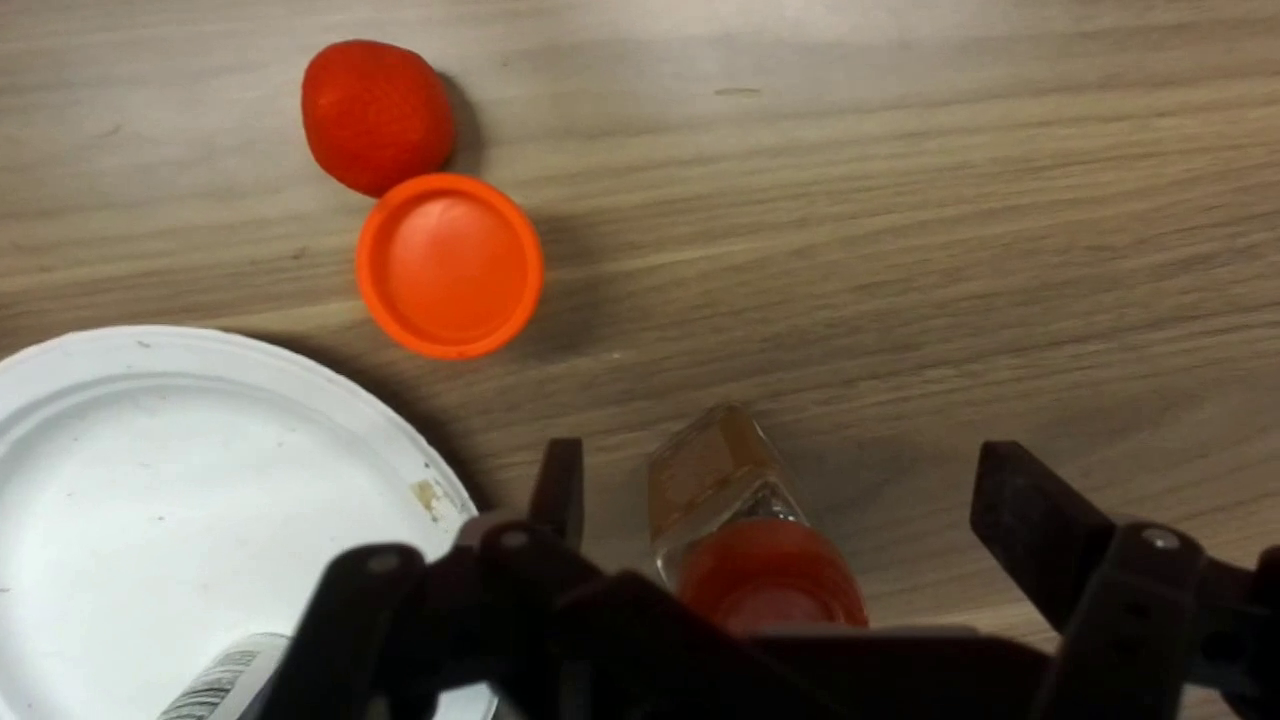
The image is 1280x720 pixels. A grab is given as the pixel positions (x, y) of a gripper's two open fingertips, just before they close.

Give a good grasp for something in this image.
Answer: [[432, 145], [513, 371]]

